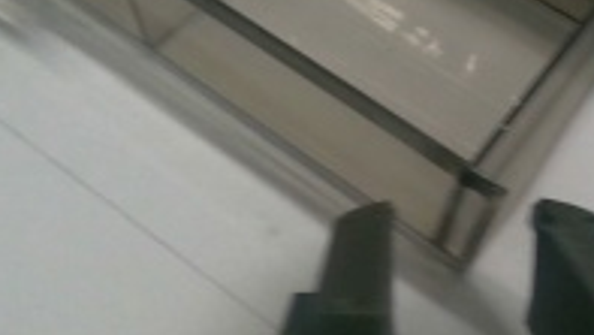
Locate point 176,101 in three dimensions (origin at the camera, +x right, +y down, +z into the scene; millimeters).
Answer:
(-23, -13, 140)

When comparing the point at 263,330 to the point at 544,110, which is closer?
the point at 263,330

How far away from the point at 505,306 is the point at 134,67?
0.089m

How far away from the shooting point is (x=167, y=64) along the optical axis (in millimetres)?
144

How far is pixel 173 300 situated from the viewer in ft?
0.386

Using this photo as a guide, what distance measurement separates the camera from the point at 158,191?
0.129 m

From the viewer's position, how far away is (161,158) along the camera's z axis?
13.3 centimetres

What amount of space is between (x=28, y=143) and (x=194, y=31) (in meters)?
0.038

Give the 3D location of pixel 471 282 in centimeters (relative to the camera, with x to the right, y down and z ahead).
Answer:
(3.2, 2.1, 11.7)

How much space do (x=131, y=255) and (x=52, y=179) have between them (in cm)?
2.2

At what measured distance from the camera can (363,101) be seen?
11.8 centimetres

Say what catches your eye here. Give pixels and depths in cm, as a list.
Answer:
- drawer [372, 25]: 14.9 cm

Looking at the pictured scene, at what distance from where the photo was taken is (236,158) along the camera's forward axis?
0.434 ft

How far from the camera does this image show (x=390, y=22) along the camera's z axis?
0.149 meters

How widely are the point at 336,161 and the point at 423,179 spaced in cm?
1.6

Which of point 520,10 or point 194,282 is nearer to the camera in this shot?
point 194,282

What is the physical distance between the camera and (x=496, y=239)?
11.4 cm
